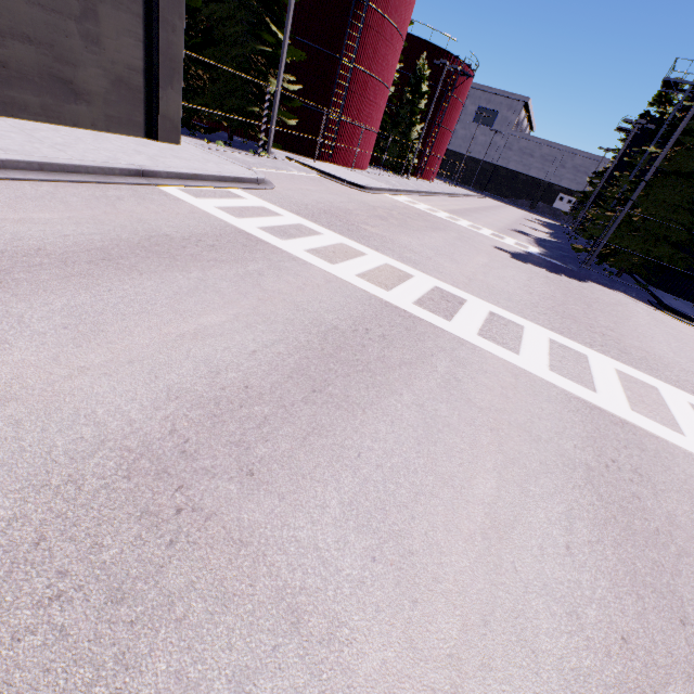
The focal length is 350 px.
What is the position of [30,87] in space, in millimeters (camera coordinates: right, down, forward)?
(-8355, -6865, 9172)

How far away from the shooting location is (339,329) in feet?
17.5

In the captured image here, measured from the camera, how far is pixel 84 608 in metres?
1.88

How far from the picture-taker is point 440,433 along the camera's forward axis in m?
3.97

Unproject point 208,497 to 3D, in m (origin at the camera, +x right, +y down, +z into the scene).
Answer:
(-1.03, 1.12, 2.58)

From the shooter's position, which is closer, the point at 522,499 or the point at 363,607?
the point at 363,607

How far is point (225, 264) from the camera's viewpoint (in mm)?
6086

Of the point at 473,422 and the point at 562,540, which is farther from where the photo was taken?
the point at 473,422

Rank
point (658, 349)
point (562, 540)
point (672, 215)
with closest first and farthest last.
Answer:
point (562, 540), point (658, 349), point (672, 215)

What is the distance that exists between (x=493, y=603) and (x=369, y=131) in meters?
31.4

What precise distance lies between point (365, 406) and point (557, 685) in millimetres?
2571

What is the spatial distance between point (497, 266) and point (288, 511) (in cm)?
1256

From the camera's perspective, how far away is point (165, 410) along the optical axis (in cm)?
312

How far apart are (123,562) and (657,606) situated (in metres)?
4.14

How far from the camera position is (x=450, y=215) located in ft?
72.2

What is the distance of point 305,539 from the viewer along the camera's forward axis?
8.30ft

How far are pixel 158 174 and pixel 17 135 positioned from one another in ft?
9.58

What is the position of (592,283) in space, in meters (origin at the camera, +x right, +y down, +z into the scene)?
(11.23, -2.90, 15.87)

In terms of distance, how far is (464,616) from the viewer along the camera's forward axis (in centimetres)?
241

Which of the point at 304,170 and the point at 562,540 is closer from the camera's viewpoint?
the point at 562,540

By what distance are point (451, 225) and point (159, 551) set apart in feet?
63.1

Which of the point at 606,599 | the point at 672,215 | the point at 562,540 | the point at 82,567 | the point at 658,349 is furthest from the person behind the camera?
the point at 672,215

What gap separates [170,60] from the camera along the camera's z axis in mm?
11461
